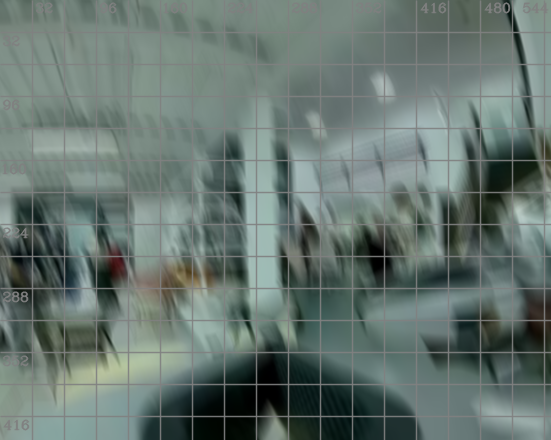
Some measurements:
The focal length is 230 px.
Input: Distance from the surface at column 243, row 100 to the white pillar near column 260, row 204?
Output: Around 3.9 feet, point to point.
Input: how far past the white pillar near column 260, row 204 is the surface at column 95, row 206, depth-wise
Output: 8.7 feet, approximately.
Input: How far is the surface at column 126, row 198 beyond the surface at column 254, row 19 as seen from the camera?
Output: Looks like 12.1 feet.
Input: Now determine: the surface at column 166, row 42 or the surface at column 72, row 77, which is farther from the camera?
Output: Looks like the surface at column 72, row 77.
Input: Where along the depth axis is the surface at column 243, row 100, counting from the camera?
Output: It's about 7.7 feet away.
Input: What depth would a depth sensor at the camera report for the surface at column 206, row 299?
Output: Close to 7.0 feet.
